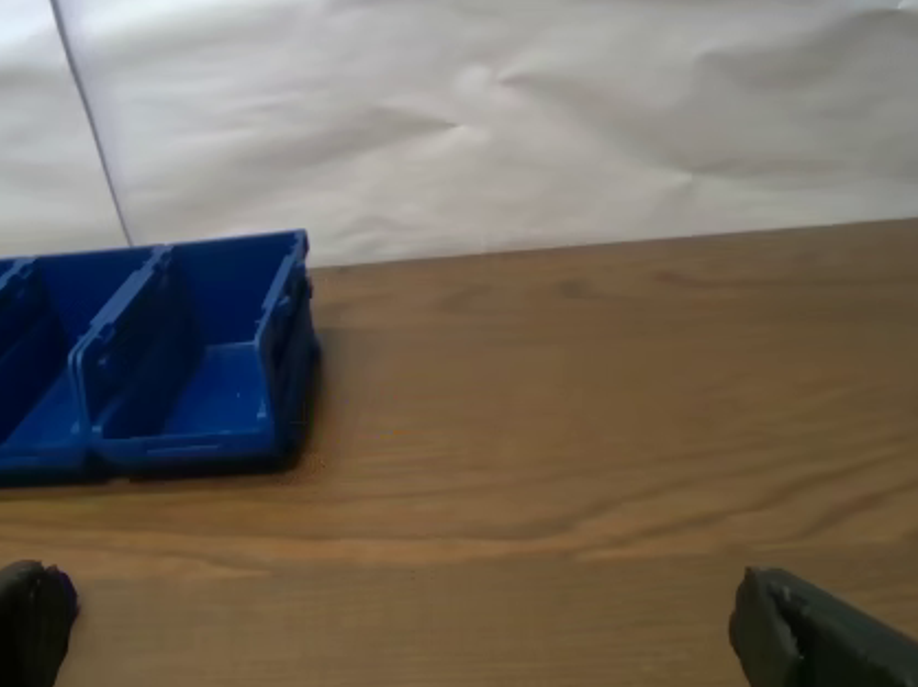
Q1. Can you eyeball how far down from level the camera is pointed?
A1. 30°

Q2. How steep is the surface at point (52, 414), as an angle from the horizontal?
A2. 5°

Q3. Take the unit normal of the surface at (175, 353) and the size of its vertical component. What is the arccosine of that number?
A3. 87°

